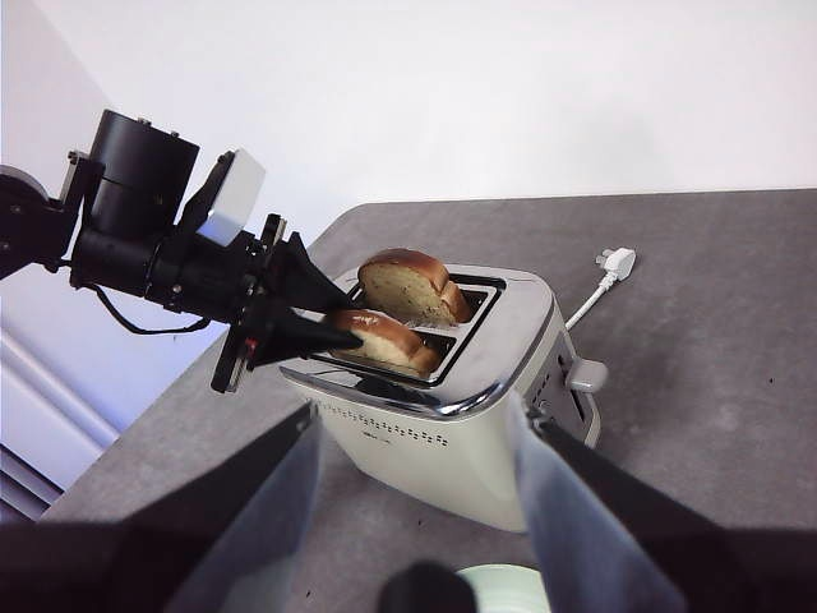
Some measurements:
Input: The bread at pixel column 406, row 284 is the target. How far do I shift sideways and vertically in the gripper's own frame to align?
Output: Go 0.010 m left and 0.090 m down.
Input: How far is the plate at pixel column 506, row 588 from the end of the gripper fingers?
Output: 0.377 m in a straight line.
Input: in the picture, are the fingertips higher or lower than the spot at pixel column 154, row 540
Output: The fingertips are higher in the picture.
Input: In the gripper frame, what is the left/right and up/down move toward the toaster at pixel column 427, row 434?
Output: Shift 0.007 m right and 0.174 m down.
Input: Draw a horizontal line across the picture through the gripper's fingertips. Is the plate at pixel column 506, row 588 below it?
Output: Yes.
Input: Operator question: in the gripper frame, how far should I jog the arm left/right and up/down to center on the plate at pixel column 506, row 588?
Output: You'd move 0.069 m right and 0.296 m down.
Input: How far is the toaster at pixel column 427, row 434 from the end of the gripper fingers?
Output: 0.305 m in a straight line.
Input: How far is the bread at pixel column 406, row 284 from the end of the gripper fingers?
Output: 0.365 m in a straight line.
